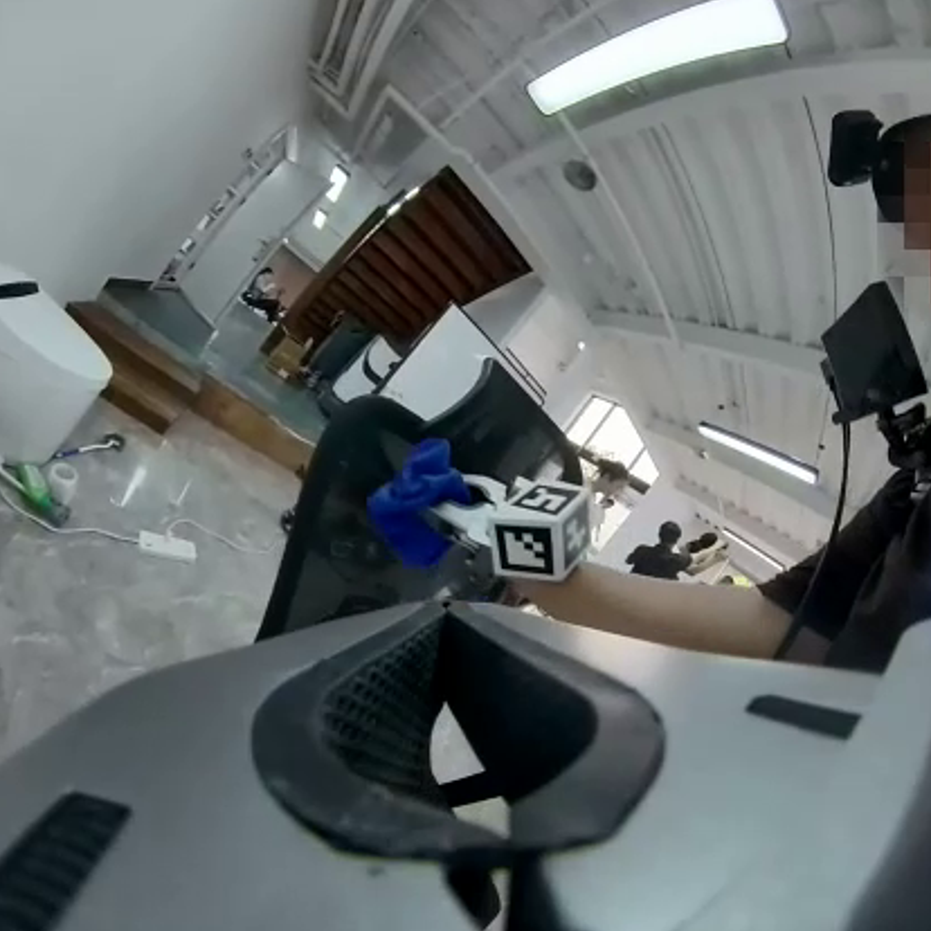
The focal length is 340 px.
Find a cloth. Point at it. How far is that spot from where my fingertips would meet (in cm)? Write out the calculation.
Where the fingertips would meet: at (468, 597), depth: about 11.0 cm
Cloth: at (414, 495), depth: about 37.5 cm
Forward = object depth - fingertip depth = 37.5 - 11.0 = 26.5 cm
Right of the fingertips: about -4.1 cm
Down from the fingertips: about 0.8 cm
Distance = sqrt(forward^2 + right^2 + down^2) = sqrt(26.5^2 + (-4.1)^2 + 0.8^2) = 26.8 cm
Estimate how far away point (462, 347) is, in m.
2.410
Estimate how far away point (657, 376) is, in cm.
334.3
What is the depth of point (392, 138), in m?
2.480
